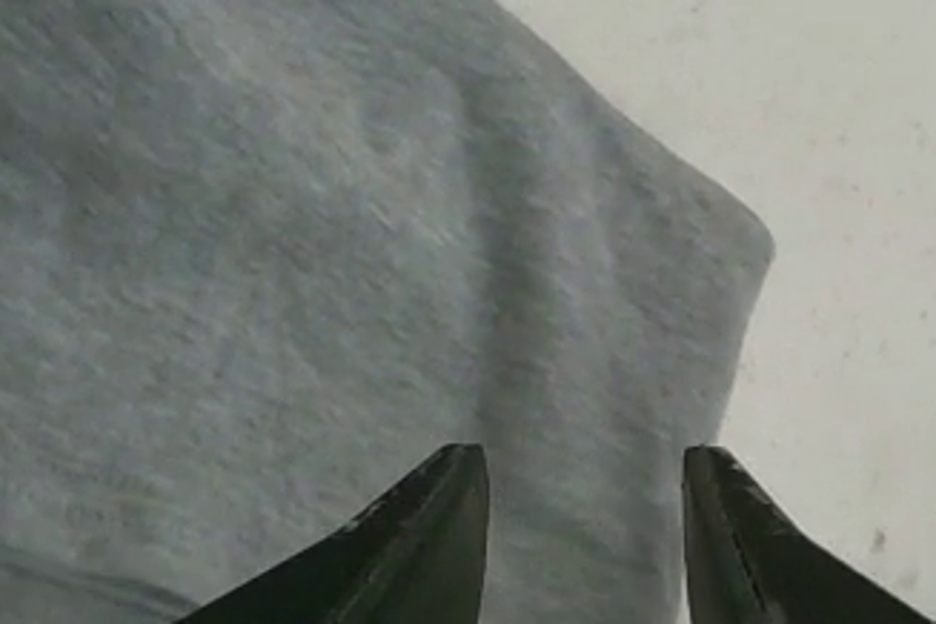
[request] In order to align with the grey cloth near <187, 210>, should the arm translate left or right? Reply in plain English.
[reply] Left, as far as I can tell.
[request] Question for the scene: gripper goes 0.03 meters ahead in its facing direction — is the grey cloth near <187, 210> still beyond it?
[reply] yes
